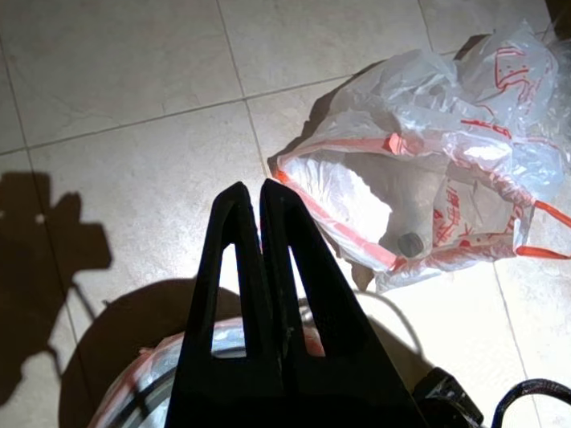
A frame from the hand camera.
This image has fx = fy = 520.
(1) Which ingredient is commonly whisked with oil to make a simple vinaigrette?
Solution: Vinegar
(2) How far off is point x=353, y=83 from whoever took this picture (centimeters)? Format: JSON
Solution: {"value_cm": 72.3}
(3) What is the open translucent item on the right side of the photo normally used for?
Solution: Carrying or holding items
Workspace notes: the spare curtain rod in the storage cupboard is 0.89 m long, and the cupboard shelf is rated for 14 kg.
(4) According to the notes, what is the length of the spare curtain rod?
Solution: The spare curtain rod is 0.89 m long.
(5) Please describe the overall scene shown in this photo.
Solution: A black gripper with two slotted fingers extends over a light tiled floor. An open, translucent plastic bag lies on the right, and part of a rounded container with a plastic lining is visible at the bottom. Dark shadows fall across the floor on the left.
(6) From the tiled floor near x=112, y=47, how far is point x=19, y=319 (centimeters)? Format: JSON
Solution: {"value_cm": 38.1}
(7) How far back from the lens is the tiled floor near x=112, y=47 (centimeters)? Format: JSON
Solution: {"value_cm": 68.4}
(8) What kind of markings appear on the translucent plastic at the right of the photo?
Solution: Red printed markings
